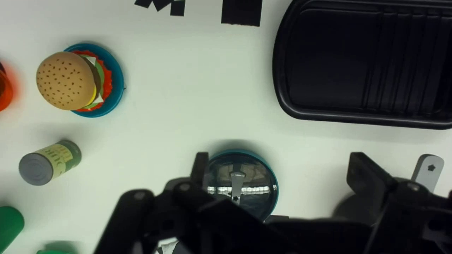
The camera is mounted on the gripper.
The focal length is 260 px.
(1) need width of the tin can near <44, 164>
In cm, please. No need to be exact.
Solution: 4 centimetres
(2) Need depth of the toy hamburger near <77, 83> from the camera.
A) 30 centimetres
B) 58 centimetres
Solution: A
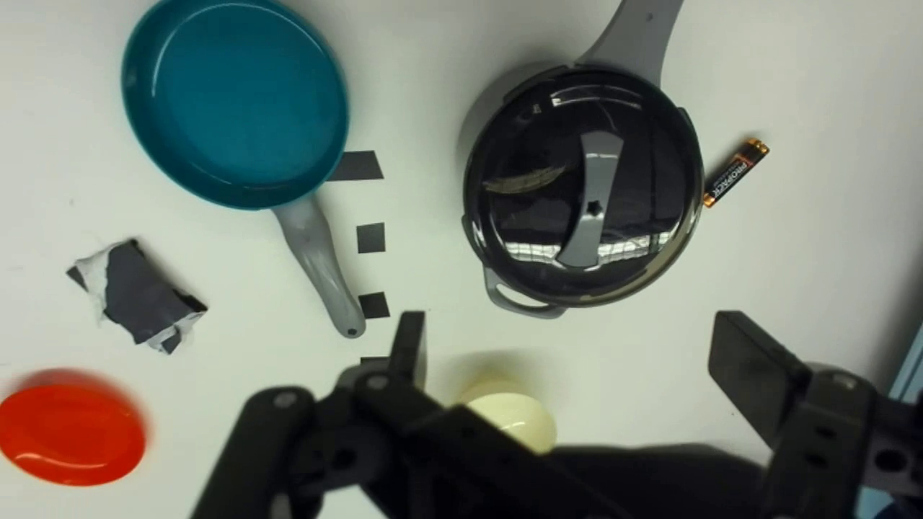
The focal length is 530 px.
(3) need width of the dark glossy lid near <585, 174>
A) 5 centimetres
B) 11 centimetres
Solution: B
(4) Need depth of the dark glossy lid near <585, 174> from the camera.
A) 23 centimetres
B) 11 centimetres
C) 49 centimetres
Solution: A
